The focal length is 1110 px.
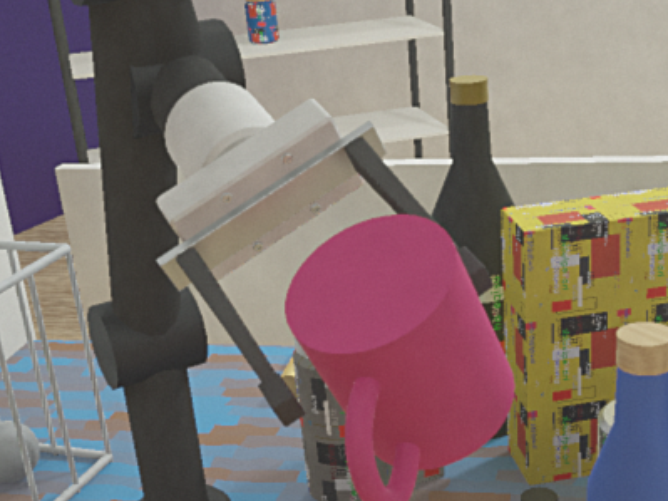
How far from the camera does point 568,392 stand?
0.84 m

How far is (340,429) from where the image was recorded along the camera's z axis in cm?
82.6

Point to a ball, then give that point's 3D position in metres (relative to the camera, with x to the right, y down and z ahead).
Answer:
[5, 451], at (-0.271, 0.166, 0.920)

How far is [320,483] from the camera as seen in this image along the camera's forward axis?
2.791 feet

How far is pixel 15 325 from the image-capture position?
1215 millimetres

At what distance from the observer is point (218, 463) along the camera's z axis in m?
0.94

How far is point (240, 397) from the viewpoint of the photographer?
1058mm

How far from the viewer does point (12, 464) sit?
92.2 centimetres

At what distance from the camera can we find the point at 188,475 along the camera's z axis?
2.590 ft

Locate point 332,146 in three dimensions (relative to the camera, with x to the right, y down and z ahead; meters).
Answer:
(-0.001, -0.049, 0.535)
